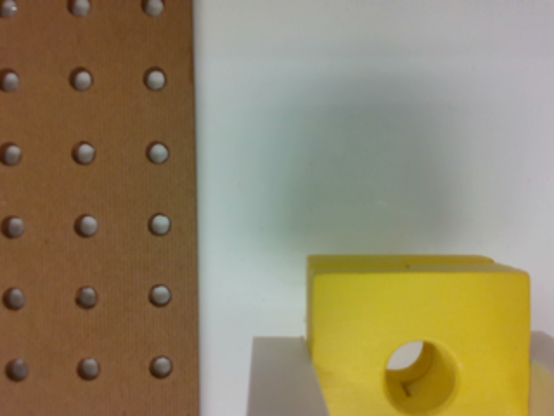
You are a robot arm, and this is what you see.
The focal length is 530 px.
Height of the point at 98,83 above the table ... 0.0 centimeters
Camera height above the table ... 19.0 centimeters
